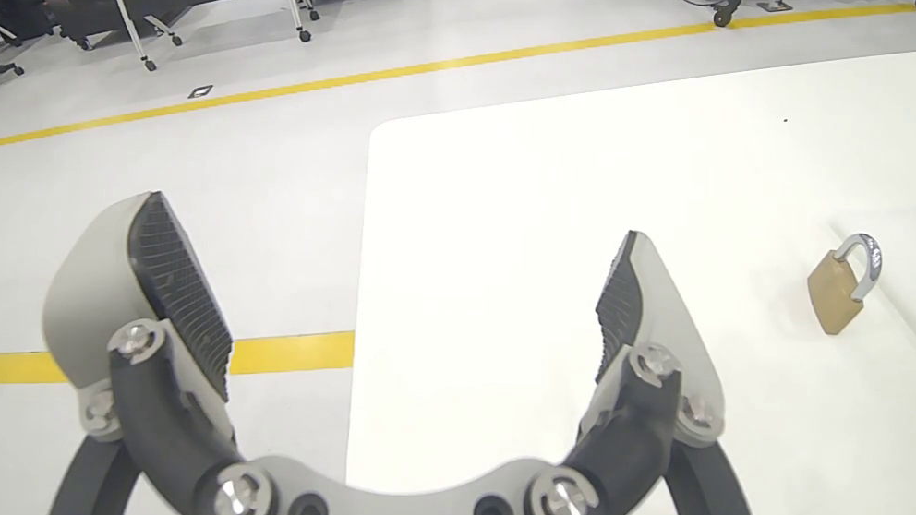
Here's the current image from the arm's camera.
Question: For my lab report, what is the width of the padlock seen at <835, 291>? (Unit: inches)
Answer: 1.3 in

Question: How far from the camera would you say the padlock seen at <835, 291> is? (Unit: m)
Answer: 0.263 m

